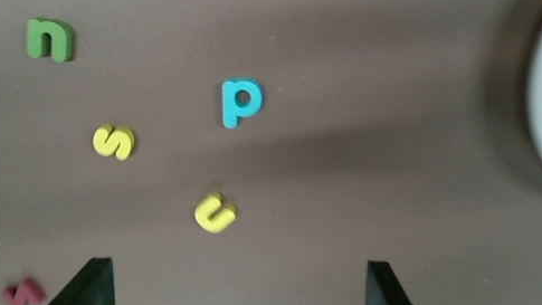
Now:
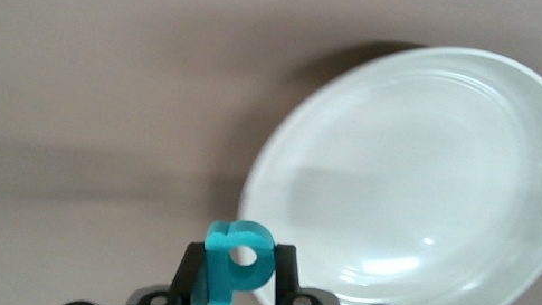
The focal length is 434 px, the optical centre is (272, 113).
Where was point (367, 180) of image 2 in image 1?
out of view
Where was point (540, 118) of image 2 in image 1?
out of view
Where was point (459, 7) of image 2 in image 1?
out of view
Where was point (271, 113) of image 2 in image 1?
[530, 6]
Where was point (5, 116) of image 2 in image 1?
[318, 61]
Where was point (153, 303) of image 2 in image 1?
on the gripper
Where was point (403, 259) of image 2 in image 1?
out of view
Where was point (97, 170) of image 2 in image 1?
[391, 90]
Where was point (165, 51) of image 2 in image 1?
out of view
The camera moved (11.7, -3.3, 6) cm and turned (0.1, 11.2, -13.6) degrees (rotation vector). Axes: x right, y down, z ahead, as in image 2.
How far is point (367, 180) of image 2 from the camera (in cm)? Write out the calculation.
Match in image 1: out of view, so can't triangulate
Depth by eye: about 25.0 cm
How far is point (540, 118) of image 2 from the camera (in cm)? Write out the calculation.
Match in image 1: out of view, so can't triangulate
Depth by eye: about 23.8 cm
